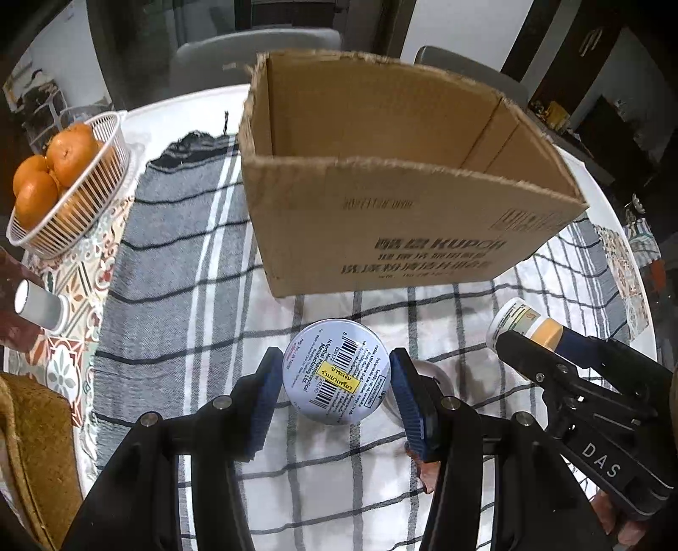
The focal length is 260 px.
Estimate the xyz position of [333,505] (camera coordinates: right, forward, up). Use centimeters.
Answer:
(-0.2, 15.9, -17.8)

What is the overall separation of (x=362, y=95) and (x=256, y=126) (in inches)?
5.07

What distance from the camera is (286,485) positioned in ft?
0.53

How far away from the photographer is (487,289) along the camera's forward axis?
0.821 feet

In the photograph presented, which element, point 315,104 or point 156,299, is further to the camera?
point 156,299

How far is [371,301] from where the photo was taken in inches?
9.07

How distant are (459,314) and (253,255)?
0.674 ft

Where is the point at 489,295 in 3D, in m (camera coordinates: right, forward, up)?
(0.166, 0.247, -0.008)

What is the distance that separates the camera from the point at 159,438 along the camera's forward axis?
0.186 feet

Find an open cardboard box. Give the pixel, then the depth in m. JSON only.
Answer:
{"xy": [393, 220], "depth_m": 0.127}

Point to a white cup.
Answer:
[40, 305]

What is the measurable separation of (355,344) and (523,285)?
0.872ft

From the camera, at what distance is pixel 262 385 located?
90 mm

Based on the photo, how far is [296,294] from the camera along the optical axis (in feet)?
0.71

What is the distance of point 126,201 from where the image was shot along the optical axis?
0.25 meters

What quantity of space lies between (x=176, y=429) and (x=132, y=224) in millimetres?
268

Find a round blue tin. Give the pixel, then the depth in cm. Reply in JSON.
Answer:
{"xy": [336, 377], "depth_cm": 11.1}

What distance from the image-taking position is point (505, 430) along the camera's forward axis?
0.203ft

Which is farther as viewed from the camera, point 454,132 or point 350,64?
point 454,132

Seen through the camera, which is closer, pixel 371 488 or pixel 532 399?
pixel 371 488
